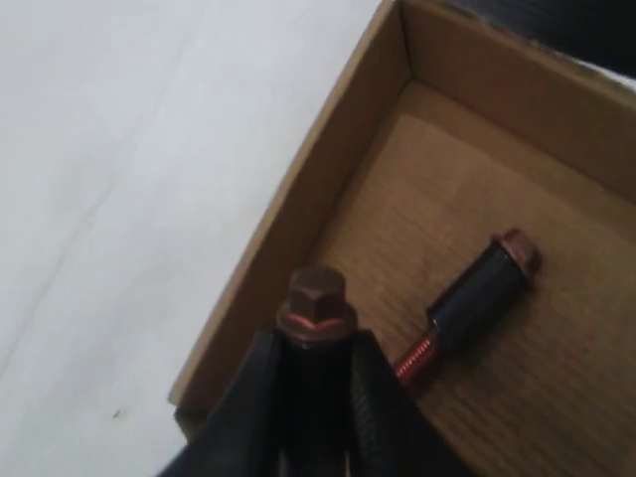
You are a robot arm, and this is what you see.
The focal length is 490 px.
Report the depth value at the surface at (401, 371).
(A) 40.2 centimeters (B) 20.6 centimeters (C) 78.5 centimeters (D) 153.4 centimeters
-> (B)
How far off is the cardboard box seen at (299, 229) from whoever took this picture?
(A) 6.4 centimeters (B) 11.8 centimeters (C) 21.9 centimeters
-> (C)
Compare the depth of the surface at (218, 73) and the surface at (346, 338). Which is farther?
(A) the surface at (218, 73) (B) the surface at (346, 338)
-> (A)
